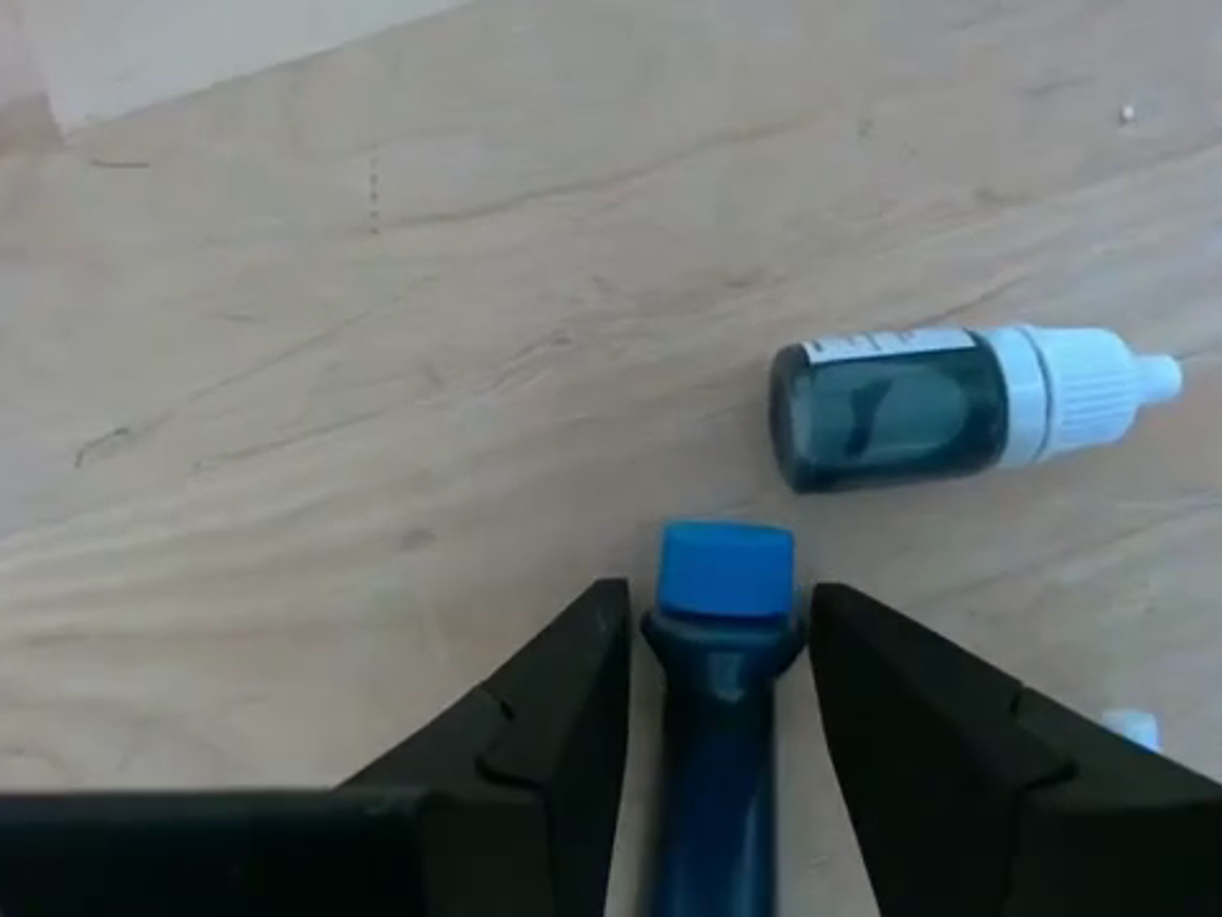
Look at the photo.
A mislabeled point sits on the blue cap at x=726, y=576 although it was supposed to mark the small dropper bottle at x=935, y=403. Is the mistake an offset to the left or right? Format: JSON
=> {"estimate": "left"}
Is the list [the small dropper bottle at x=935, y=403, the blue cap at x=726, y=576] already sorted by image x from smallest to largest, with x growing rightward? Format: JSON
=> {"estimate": "no"}
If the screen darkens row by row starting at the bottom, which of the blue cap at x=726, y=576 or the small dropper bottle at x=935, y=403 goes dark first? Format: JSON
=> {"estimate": "the blue cap"}
